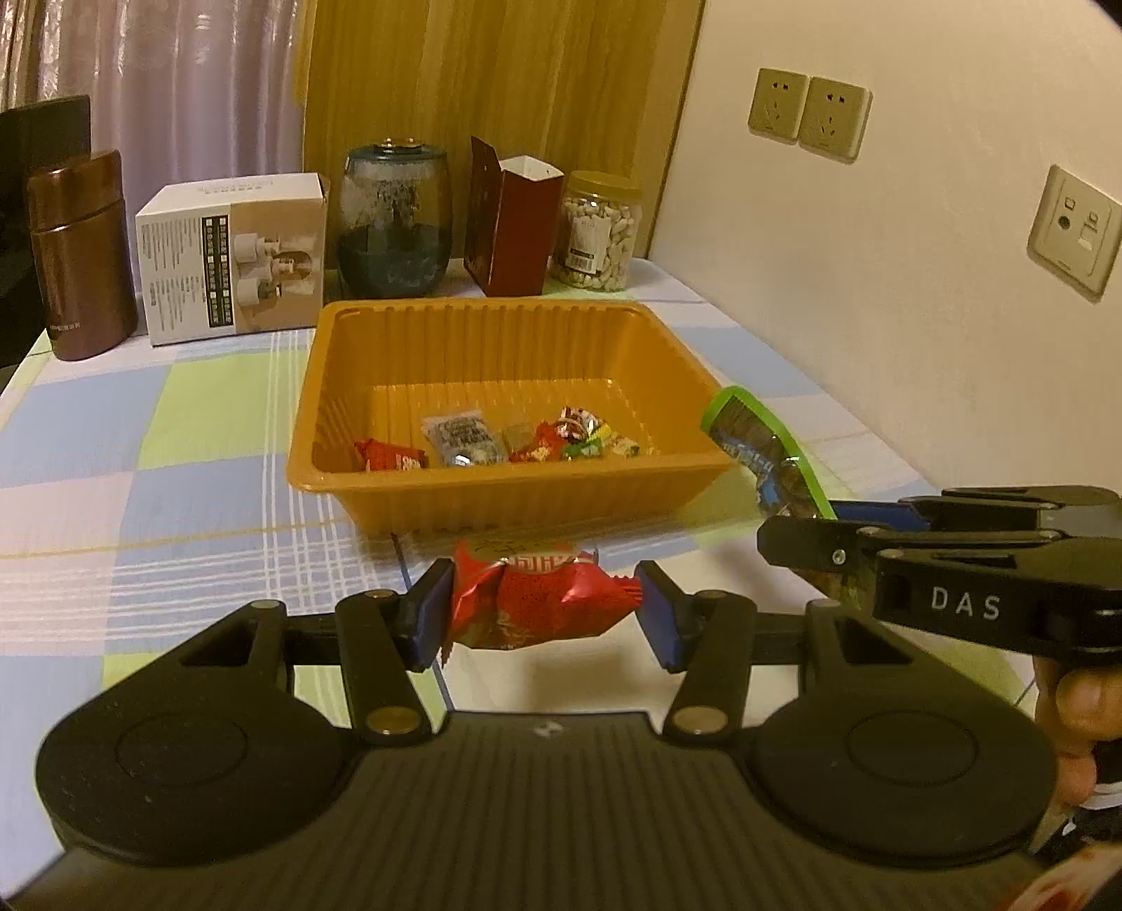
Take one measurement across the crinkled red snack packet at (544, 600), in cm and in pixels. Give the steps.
True size ≈ 2.6 cm
Edge pixels: (542, 642), (548, 551)
Size in pixels = √((548 − 542)² + (642 − 551)²) = 91 px
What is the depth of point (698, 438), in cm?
34.9
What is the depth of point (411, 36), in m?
0.441
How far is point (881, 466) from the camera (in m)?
0.419
